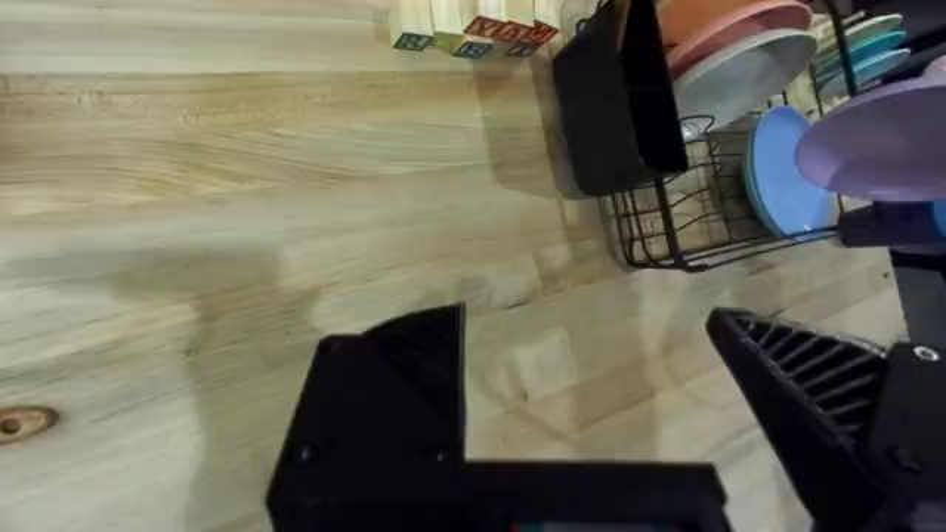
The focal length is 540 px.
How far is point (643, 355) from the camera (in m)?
0.583
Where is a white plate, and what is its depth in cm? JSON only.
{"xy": [741, 76], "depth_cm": 58.3}
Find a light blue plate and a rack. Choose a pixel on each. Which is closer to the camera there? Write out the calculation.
Light blue plate: pixel (795, 204), depth ≈ 71.3 cm
Rack: pixel (688, 215), depth ≈ 64.6 cm
Compare the depths: 64.6 < 71.3
Closer to the camera: rack
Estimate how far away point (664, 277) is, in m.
0.613
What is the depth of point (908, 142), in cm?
44.4
